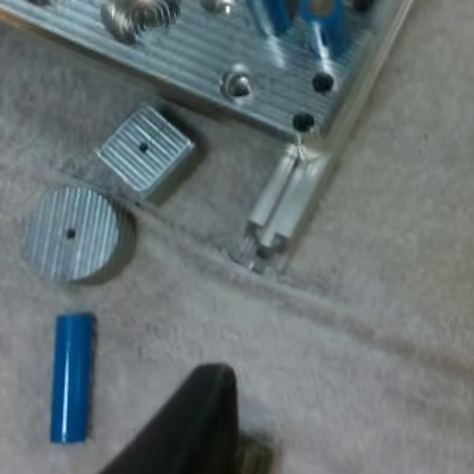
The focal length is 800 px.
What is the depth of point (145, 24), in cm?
39.7
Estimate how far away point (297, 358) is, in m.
0.410
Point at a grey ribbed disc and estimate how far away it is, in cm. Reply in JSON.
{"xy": [81, 237], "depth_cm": 40.7}
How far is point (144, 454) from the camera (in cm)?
7.9
